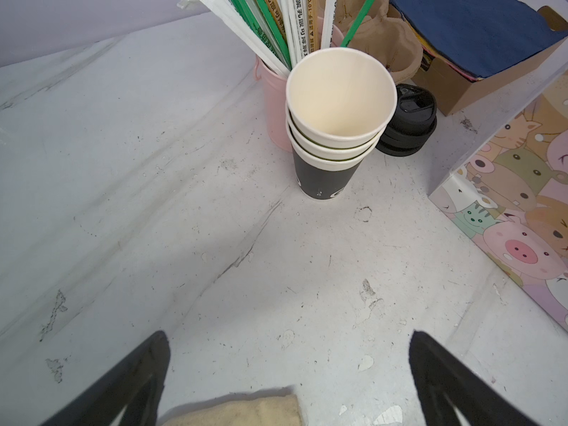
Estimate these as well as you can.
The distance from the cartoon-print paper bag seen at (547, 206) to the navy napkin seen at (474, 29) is twenty-nine centimetres.
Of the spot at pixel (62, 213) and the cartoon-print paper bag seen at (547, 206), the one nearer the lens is the cartoon-print paper bag seen at (547, 206).
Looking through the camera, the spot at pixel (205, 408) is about twenty-four centimetres away.
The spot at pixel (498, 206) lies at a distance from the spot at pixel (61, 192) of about fifty-two centimetres.
